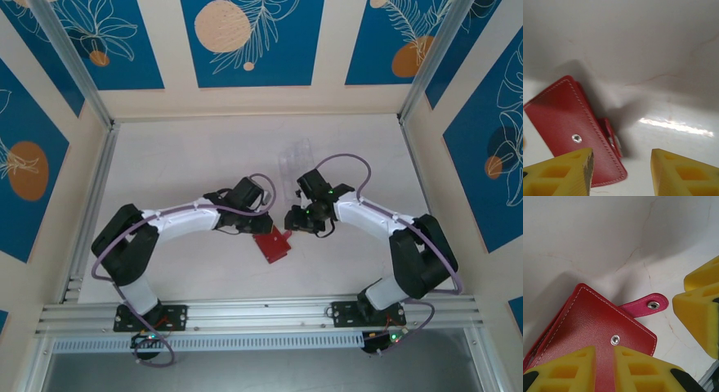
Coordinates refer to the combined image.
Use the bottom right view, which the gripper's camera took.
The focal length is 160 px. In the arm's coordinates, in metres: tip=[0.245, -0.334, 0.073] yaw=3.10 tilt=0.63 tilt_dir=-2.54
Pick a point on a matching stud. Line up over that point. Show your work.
Matching stud: pixel (614, 339)
Spot straight below the gripper: (582, 336)
Offset right in the picture ≈ 0.029 m
Offset up in the picture ≈ -0.008 m
Picture right, in the arm's axes = (cos(yaw), sin(yaw)) = (cos(3.10), sin(3.10)) = (-0.999, 0.042)
Picture up, in the arm's axes = (-sin(yaw), cos(yaw)) = (-0.042, -0.999)
Move = offset right · picture right + offset up · picture up = 0.029 · (-0.999, 0.042) + (-0.008) · (-0.042, -0.999) = (-0.029, 0.009) m
Goal = tip + move = (0.245, -0.334) + (-0.029, 0.009) = (0.216, -0.325) m
Distance to move = √((-0.029)² + 0.009²) = 0.030 m
Lined up already (within 0.02 m)? 0.030 ≥ 0.02, so no
